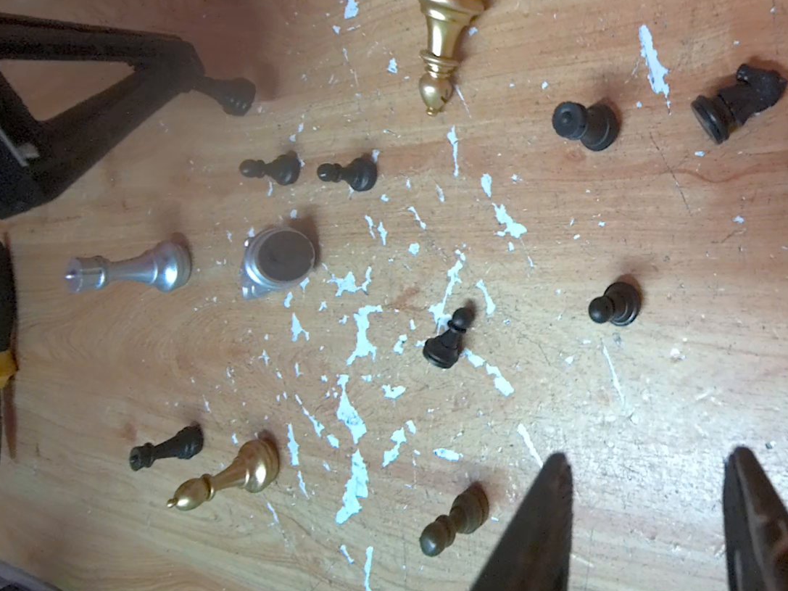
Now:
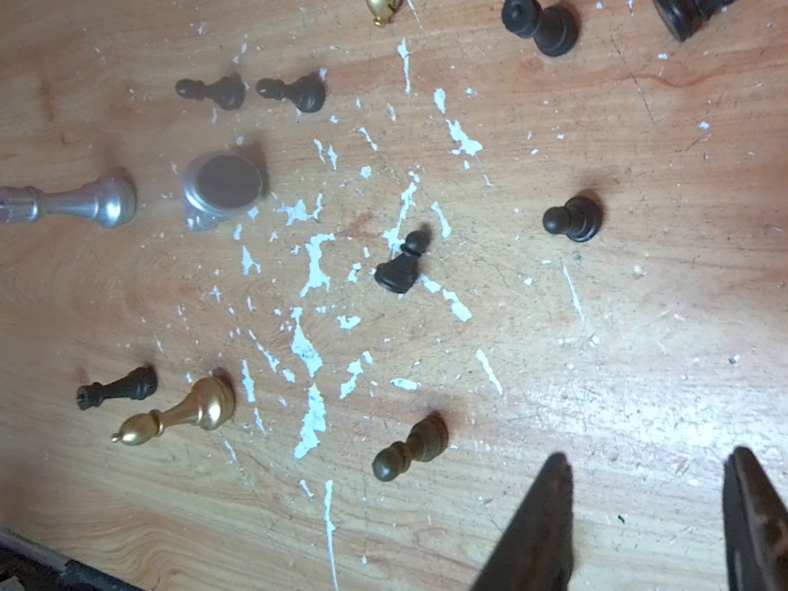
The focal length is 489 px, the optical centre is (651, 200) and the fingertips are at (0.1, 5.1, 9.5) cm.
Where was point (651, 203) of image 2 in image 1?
[688, 290]
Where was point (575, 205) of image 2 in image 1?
[617, 291]
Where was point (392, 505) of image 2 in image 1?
[432, 575]
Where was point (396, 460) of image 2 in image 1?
[441, 534]
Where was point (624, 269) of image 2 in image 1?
[662, 352]
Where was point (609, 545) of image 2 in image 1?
out of view
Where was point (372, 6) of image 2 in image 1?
[426, 98]
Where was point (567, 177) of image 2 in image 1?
[607, 262]
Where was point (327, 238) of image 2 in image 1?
[374, 310]
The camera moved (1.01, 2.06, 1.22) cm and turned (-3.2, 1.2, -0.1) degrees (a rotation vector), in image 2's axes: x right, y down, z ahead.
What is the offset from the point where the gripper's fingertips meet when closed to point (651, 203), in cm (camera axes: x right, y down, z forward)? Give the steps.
Same point in image 1: (688, 290)
Lens distortion: small, but non-square pixels can throw off triangulation
Depth ≈ 17.5 cm
Right of the camera = (x - centre x) · depth / focal length = (651 - 651) · 17.5 / 489 = 0.0 cm
Down from the camera = (y - centre y) · depth / focal length = (203 - 200) · 17.5 / 489 = 0.1 cm
Offset = (right, down, depth) - fingertips = (0.0, 0.1, 17.5) - (0.1, 5.1, 9.5) = (-0.1, -5.0, 8.0) cm
If I closed now, would that point be between the fingertips? no
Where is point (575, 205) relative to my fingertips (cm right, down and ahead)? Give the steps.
Same point in image 1: (617, 291)
Lens distortion: small, but non-square pixels can throw off triangulation
Depth ≈ 17.7 cm
Right of the camera = (x - centre x) · depth / focal length = (575 - 651) · 17.7 / 489 = -2.8 cm
Down from the camera = (y - centre y) · depth / focal length = (205 - 200) · 17.7 / 489 = 0.2 cm
Offset = (right, down, depth) - fingertips = (-2.8, 0.2, 17.7) - (0.1, 5.1, 9.5) = (-2.9, -4.9, 8.2) cm
If I closed now, would that point be between the fingertips? no
